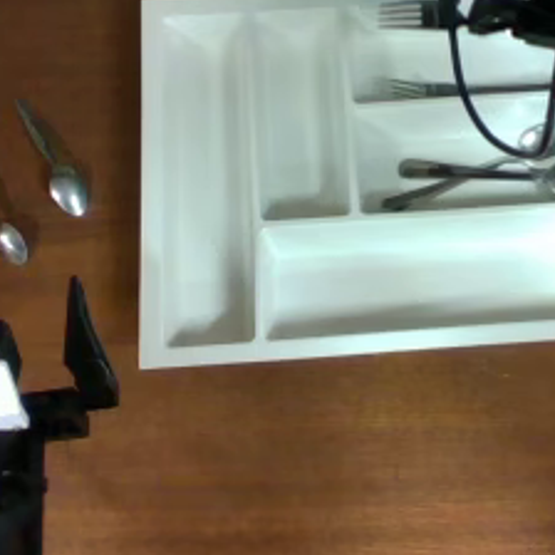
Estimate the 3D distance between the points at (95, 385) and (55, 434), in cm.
4.7
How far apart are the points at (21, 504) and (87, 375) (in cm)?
8.8
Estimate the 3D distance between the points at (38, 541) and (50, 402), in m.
0.082
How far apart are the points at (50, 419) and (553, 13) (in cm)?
43.1
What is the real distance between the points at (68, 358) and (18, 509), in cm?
9.4
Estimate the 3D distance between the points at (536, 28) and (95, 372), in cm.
37.3
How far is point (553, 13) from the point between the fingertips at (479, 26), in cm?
10.3
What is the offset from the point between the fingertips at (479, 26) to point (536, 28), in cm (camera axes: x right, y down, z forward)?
2.8, 1.5, -10.6
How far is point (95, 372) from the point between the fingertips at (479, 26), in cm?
39.1
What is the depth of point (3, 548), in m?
0.615
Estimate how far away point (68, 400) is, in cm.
70.5
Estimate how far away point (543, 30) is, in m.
0.781
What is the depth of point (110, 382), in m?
0.739
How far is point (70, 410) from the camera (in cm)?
70.7
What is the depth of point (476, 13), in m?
0.859
